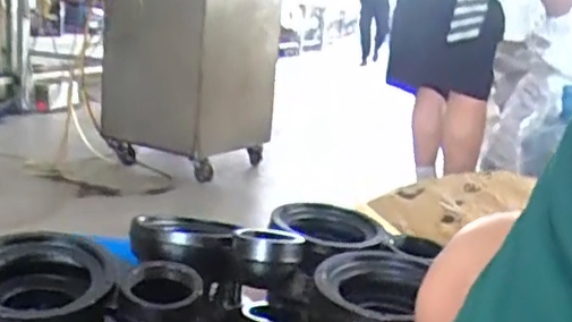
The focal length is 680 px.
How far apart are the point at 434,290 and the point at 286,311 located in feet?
1.095

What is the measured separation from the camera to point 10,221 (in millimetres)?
2051

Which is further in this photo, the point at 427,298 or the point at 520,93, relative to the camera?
the point at 520,93

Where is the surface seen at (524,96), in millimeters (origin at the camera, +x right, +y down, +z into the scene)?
(703, -187, 2058)

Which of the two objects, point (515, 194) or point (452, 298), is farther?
point (515, 194)

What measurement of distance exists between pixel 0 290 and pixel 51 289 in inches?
1.88

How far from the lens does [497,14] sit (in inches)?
74.75

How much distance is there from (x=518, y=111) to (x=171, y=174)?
1110mm

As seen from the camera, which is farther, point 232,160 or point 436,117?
point 232,160

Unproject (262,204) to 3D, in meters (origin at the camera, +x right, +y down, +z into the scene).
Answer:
(-0.085, 0.154, 2.396)

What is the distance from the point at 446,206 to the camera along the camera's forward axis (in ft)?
4.848

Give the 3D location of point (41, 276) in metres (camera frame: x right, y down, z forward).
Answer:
(-0.246, 0.115, 0.668)

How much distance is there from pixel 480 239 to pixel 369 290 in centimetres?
25.1

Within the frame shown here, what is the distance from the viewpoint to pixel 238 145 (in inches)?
96.66

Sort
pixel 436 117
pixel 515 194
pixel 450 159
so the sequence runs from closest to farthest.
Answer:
pixel 515 194 < pixel 450 159 < pixel 436 117

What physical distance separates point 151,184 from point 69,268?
165.1 cm

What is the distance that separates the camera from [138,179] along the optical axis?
226.2cm

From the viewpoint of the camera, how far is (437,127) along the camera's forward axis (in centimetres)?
219.0

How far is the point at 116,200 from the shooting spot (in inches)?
80.01

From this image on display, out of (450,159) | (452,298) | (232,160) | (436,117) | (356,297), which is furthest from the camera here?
(232,160)

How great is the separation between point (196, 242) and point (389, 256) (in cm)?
20.7

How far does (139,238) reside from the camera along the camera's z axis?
0.702 meters

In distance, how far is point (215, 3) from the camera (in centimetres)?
202.7
